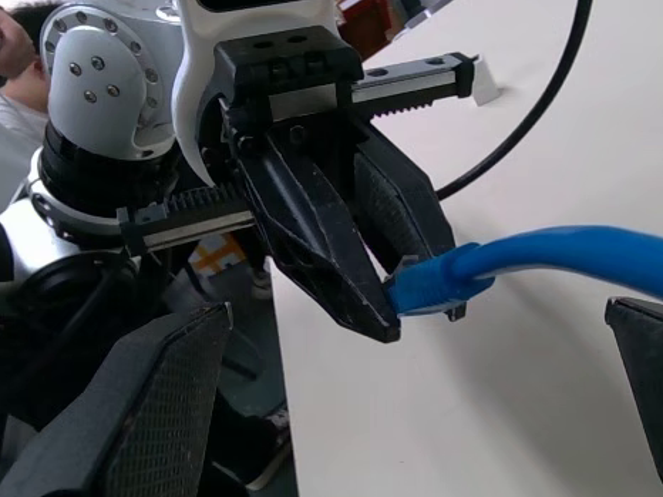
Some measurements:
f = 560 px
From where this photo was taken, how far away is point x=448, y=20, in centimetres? 67.5cm
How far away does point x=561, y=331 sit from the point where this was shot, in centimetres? 25.3cm
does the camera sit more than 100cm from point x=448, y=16 no
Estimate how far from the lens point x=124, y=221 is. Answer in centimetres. 17.7cm
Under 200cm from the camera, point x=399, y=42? yes
